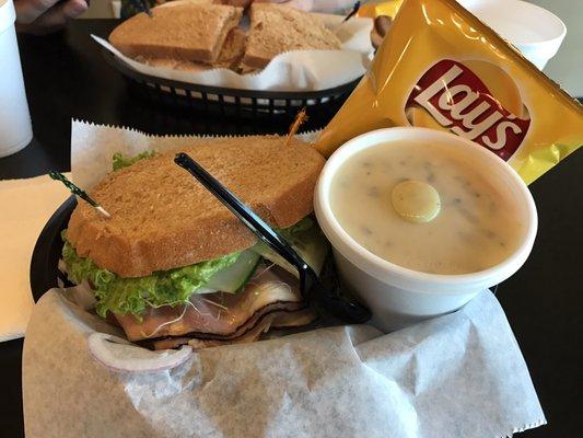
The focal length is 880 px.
- The toasted bread slice at (x=189, y=208) — real length?
- 14.5 centimeters
- The sandwich at (x=198, y=243): how wide?
- 13.6 centimeters
- How far apart, point to point, are the sandwich at (x=198, y=243) and the black plastic food basket at (x=229, y=96)?
- 20.1 centimeters
